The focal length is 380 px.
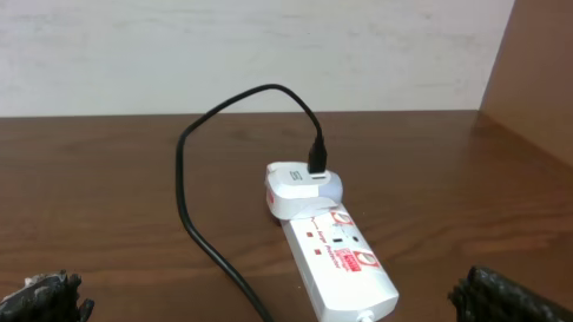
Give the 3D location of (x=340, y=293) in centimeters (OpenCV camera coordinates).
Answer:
(3.9, 9.7, 28.3)

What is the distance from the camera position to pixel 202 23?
0.544 meters

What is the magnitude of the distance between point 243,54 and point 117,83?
7.55 inches

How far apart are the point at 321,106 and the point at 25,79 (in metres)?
0.449

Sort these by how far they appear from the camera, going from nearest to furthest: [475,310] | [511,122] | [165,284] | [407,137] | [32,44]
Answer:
[475,310]
[165,284]
[32,44]
[407,137]
[511,122]

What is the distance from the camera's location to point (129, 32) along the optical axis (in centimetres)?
52.1

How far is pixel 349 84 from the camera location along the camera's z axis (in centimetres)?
65.1

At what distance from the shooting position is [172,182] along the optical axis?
1.406 ft

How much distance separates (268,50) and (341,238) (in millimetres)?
354

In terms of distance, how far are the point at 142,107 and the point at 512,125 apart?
24.00 inches

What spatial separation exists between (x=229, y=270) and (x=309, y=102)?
1.274 feet

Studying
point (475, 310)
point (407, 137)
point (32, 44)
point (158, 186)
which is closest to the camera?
point (475, 310)

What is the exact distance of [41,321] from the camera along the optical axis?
0.075 meters

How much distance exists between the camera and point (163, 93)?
22.59 inches

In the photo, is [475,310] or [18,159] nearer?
[475,310]

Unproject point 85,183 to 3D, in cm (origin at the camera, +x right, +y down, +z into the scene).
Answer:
(-22.4, 2.5, 40.9)

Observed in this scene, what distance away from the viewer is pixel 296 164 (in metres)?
0.374

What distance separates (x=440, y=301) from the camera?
1.054ft

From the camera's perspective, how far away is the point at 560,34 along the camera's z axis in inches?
23.36

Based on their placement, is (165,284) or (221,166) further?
(221,166)

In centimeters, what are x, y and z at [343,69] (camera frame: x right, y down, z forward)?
(9.2, -15.0, 63.7)

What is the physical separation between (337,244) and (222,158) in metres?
0.218

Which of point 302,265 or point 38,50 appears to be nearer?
point 302,265
